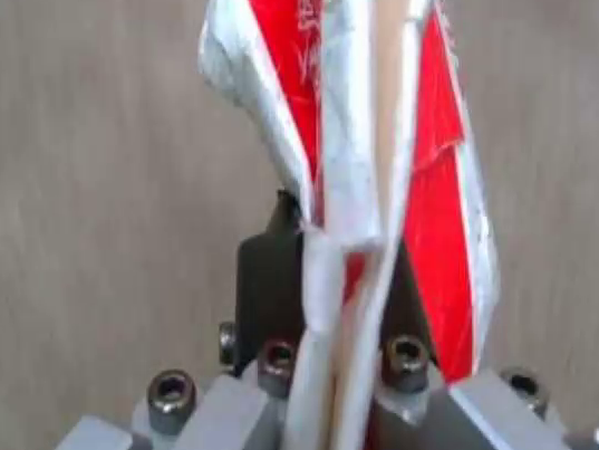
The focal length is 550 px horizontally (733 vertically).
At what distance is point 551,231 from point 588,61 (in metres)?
0.15

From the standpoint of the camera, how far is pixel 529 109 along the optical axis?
0.44m

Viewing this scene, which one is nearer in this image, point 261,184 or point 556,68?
point 261,184

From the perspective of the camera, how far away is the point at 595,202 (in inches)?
16.29

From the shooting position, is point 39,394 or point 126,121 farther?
point 126,121

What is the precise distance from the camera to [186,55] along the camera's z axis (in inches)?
15.45

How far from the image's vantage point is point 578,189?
1.367 feet

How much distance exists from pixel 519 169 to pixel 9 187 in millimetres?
352

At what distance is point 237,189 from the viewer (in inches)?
13.93

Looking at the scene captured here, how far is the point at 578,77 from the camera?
469 mm

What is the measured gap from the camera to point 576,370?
352 mm

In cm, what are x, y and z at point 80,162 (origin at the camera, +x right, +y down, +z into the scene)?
(-14.0, -3.0, 33.8)

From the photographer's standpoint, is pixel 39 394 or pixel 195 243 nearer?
pixel 39 394

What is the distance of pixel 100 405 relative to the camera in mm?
281

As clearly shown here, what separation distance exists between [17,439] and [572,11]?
50.7 cm

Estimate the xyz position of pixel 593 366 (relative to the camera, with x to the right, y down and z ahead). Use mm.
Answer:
(185, 67, 356)

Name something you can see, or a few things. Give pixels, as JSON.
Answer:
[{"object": "red-white folded carton", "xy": [348, 82]}]

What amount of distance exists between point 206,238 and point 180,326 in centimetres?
4.7
